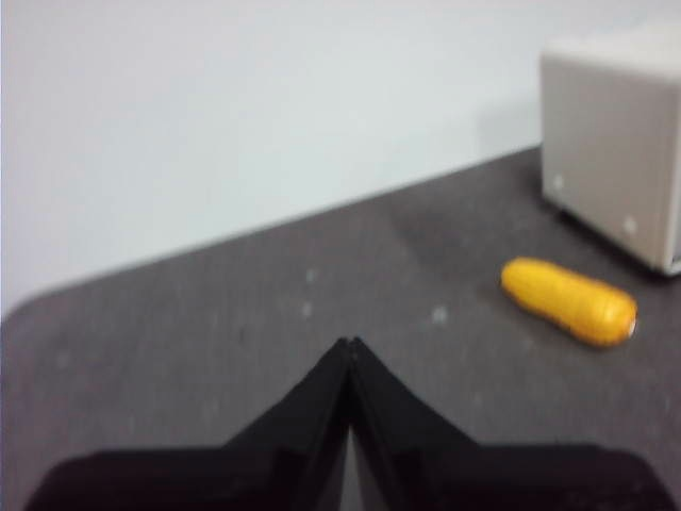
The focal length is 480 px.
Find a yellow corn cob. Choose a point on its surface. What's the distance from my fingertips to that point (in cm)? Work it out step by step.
Where the fingertips would meet: pixel (352, 372), depth ≈ 12.3 cm
Yellow corn cob: pixel (597, 311), depth ≈ 38.6 cm
Forward = object depth - fingertip depth = 38.6 - 12.3 = 26.3 cm
Right of the fingertips ≈ 19.7 cm
Down from the fingertips ≈ 1.4 cm
Distance = √(forward² + right² + down²) = √(26.3² + 19.7² + 1.4²) = 32.9 cm
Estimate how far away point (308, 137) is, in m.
0.721
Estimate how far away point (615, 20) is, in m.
0.742
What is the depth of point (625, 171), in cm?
43.1
